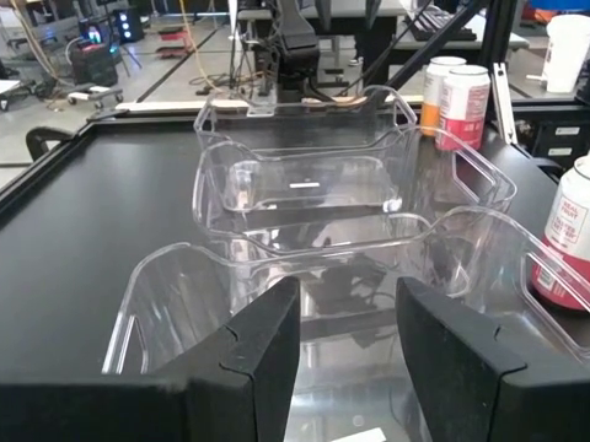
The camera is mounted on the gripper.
Please report the distance between the lens and point [11, 86]. In mm, please. Number only.
=> 4269
Which has the larger depth value, point [536, 31] or point [564, 141]?
=> point [536, 31]
From where this photo was taken, how far away is point [59, 253], in mm? Number only.
=> 460
